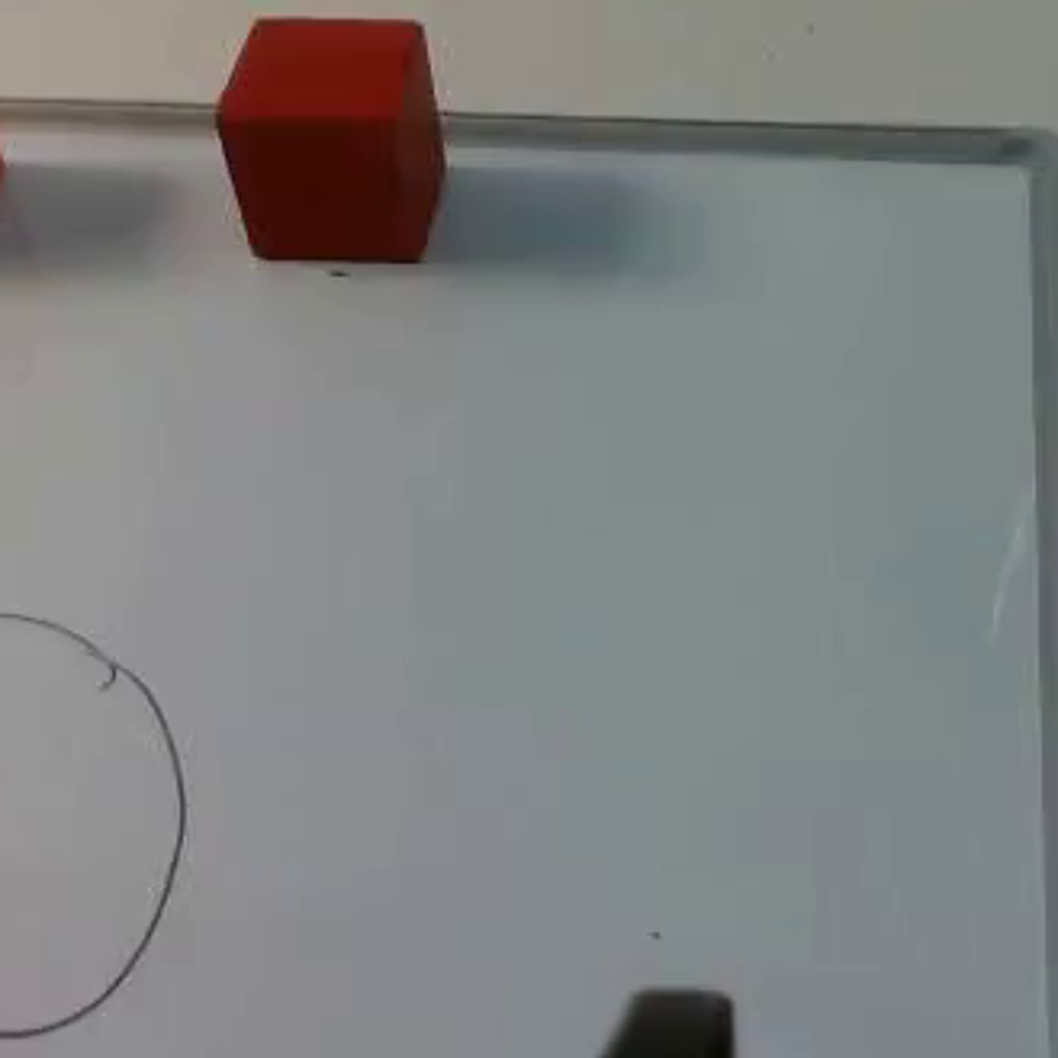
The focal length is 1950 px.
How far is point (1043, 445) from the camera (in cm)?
52.1
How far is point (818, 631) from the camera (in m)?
0.480
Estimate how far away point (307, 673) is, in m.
0.472
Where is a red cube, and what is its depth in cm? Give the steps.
Pixel: (332, 127)
Edges: (331, 20), (331, 258)
Size in the image = 258 - 20 = 238 px
Physical size: about 6.6 cm
Depth = focal length * physical size / size in the image = 1950 * 6.6 / 238 = 54.1 cm
